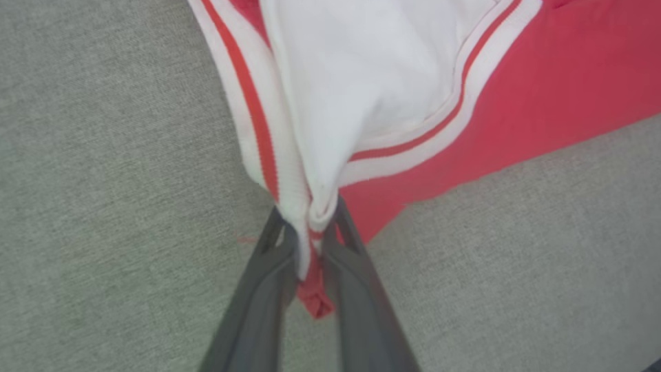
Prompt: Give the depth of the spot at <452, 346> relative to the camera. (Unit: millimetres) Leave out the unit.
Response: 165

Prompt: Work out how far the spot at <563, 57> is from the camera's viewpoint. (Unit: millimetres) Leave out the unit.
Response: 168

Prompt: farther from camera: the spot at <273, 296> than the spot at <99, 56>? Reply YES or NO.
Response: NO.

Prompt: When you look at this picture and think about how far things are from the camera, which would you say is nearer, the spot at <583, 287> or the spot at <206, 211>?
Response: spot at <206, 211>

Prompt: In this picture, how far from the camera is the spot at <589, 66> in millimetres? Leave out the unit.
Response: 170

